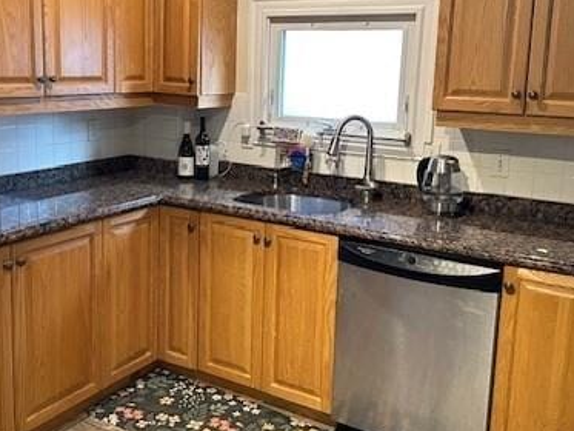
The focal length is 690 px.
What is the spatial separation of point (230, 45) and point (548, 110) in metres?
1.59

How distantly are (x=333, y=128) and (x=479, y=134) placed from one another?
70 cm

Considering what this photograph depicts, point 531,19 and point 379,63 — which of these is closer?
point 531,19

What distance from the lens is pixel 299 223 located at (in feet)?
9.30

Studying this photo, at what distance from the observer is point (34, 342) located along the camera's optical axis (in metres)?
2.66

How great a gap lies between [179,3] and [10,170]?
1.13m

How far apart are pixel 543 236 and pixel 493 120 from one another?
0.48m

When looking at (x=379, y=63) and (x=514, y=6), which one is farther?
(x=379, y=63)

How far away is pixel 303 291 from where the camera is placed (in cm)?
291

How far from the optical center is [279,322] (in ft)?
9.87

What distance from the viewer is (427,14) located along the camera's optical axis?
302 centimetres

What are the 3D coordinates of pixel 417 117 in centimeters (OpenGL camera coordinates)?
(58, 44, -313)

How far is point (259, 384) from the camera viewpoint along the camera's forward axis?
10.2 ft

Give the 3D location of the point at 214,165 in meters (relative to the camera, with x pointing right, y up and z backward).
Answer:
(-0.38, 0.27, -3.63)

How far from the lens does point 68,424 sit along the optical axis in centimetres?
292

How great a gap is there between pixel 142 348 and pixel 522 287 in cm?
174

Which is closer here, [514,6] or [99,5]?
[514,6]

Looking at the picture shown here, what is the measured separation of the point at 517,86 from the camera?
2590 millimetres

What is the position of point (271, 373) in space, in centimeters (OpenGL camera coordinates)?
(-7, -68, -308)

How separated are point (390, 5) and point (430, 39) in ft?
0.79

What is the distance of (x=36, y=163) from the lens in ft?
10.7
